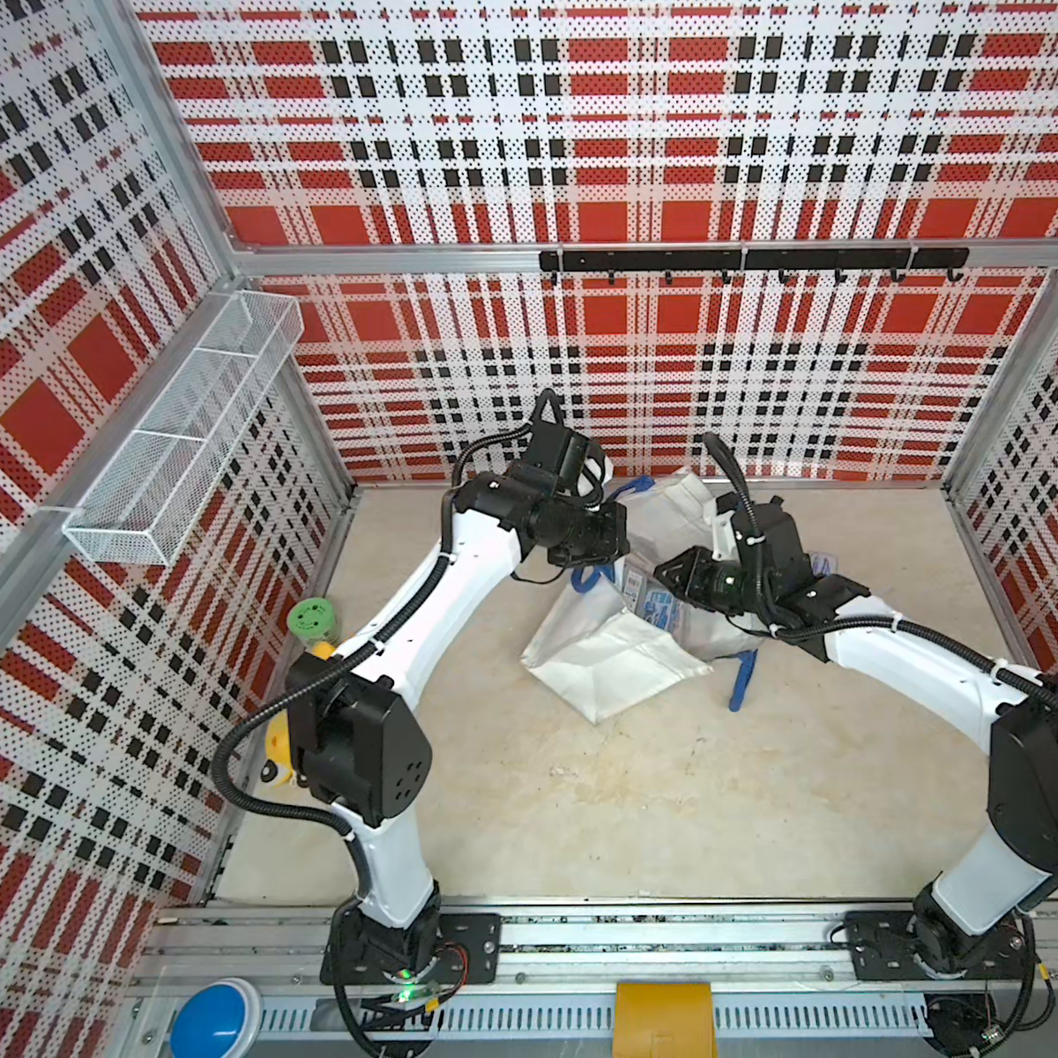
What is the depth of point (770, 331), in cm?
103.5
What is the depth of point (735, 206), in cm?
87.6
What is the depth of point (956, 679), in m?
0.510
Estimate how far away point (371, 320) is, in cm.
100.5
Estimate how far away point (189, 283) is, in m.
0.851
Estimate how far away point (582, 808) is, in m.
0.858
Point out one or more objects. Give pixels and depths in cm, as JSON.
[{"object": "blue round button", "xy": [227, 1004], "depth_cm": 70.2}, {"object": "black hook rail", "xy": [667, 261], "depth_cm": 89.0}, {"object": "white wire mesh basket", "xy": [138, 509], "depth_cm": 69.5}, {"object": "green round toy", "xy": [312, 618], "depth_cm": 99.5}]
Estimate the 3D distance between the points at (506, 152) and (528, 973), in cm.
99.4
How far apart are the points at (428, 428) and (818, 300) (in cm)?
70.6
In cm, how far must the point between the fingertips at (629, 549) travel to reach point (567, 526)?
16.3
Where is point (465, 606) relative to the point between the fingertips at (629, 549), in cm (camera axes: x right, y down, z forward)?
-14.1, 4.7, -29.2
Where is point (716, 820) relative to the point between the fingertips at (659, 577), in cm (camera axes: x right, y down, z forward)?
7.4, 32.0, -0.7
